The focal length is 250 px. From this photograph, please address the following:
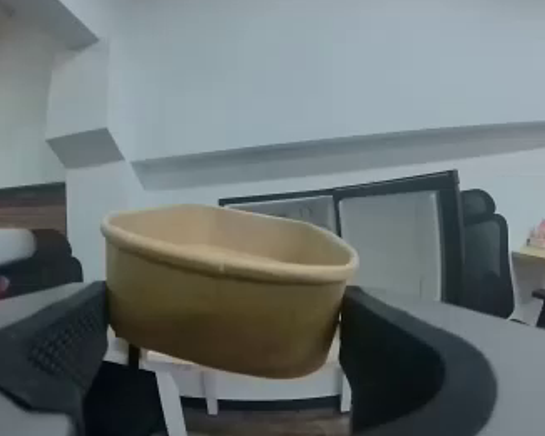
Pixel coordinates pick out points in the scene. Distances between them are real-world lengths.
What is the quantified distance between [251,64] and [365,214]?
924 mm

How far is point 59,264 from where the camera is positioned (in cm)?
89.4

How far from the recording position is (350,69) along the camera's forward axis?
1.13 m

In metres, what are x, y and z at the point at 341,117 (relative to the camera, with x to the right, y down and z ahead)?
(0.344, -0.467, 1.145)

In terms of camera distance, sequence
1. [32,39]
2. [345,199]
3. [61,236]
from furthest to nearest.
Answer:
1. [32,39]
2. [61,236]
3. [345,199]

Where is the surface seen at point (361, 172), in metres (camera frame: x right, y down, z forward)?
(0.483, -0.230, 1.333)

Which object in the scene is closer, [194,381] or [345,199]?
[345,199]

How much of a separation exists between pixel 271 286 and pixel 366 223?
2.359 ft

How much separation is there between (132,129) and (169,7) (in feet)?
2.62

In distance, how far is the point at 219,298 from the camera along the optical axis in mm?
67

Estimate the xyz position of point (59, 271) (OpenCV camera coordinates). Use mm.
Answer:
(-924, 281, 892)

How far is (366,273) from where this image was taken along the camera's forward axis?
2.441 ft

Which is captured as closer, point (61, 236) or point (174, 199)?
point (61, 236)

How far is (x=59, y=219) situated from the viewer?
1276mm

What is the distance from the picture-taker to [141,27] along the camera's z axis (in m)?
1.08

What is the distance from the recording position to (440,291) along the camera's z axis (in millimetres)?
532

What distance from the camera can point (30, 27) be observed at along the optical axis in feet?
3.56

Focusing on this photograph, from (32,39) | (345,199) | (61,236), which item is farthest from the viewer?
(32,39)

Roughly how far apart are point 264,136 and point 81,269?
115.0 centimetres

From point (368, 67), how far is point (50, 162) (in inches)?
75.27

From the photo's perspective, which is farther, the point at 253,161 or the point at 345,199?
the point at 253,161

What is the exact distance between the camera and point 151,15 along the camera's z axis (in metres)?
1.08

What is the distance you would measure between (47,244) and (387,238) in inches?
49.89
